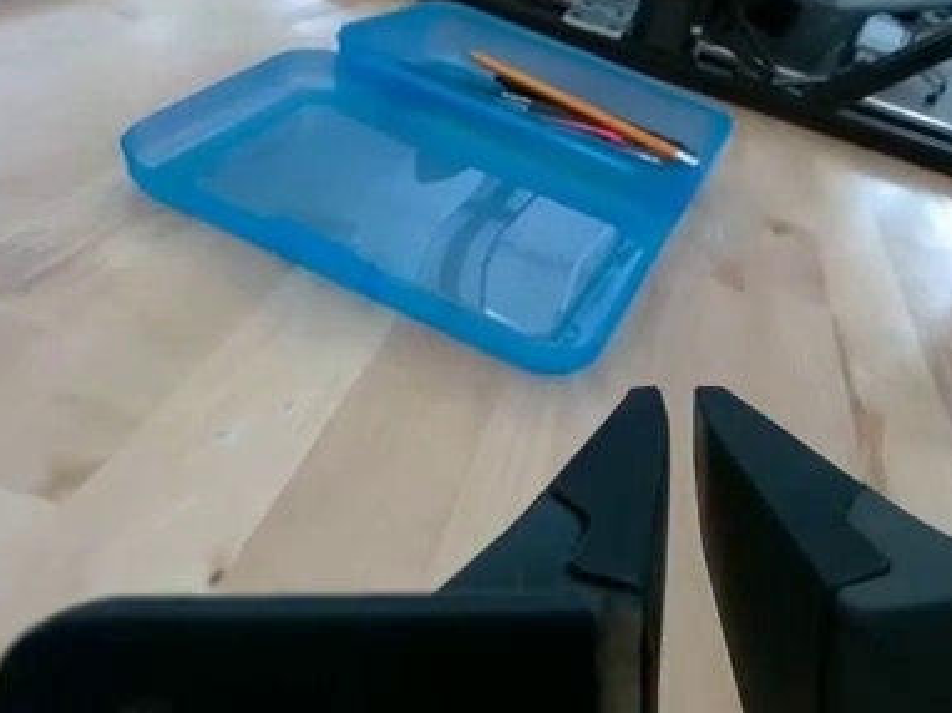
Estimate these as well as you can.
### sideways offset the box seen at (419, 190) vs gripper
(in cm) No need to be exact. Answer in JSON. Use signs: + is left.
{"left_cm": 10}

### fingertips to the box, forward component along the approach axis only in cm? No need to be exact. Answer in JSON.
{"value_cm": 28}

